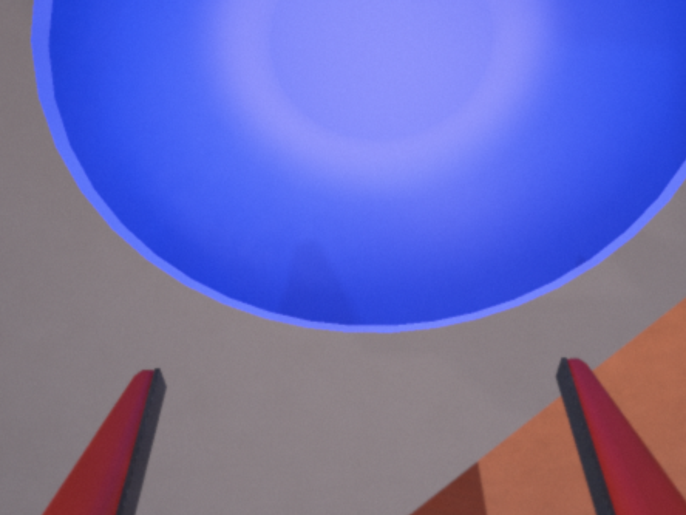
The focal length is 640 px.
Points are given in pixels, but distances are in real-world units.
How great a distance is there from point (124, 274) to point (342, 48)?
11.7 cm

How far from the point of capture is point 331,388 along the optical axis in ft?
0.92

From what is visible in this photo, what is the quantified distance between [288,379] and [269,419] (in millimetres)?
35

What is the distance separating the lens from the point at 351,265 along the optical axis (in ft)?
0.62

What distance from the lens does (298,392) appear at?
28.2cm

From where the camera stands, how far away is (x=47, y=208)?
0.662 feet

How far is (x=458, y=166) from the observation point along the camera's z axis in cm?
18.2

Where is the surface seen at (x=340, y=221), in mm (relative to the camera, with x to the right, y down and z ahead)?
(-1, -11, 189)

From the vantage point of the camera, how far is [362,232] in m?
0.19

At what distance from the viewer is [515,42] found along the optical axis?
0.16 metres

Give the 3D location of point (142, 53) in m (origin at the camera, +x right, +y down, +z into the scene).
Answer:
(-0.046, -0.047, 0.145)

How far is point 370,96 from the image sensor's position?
0.552 feet
